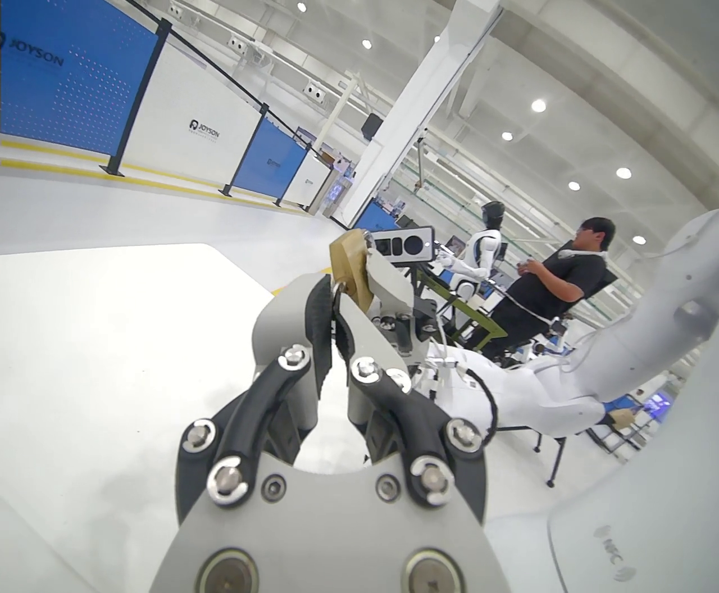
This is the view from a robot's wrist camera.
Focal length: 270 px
In terms of depth, which comes first from the camera: the white table at pixel (x=113, y=315) or the spot at pixel (x=337, y=390)?
Answer: white table at pixel (x=113, y=315)
In terms of depth, which comes first from the camera: the spot at pixel (x=536, y=23) or the spot at pixel (x=522, y=162)?
Answer: spot at pixel (x=536, y=23)
In terms of depth, which comes first from the camera: the spot at pixel (x=423, y=525) or the spot at pixel (x=158, y=176)?
Answer: spot at pixel (x=423, y=525)
In terms of depth, which comes first from the camera: the spot at pixel (x=109, y=455) or the spot at pixel (x=538, y=117)?
Answer: spot at pixel (x=109, y=455)
What's the length of the vector from the white table at pixel (x=113, y=315) to the spot at pixel (x=423, y=525)? Measure in m. Digits only.
Answer: 0.47
Measure the straight-line distance from the spot at pixel (x=158, y=176) to the spot at pixel (x=536, y=23). Measure in m. Digits only.
Answer: 4.26
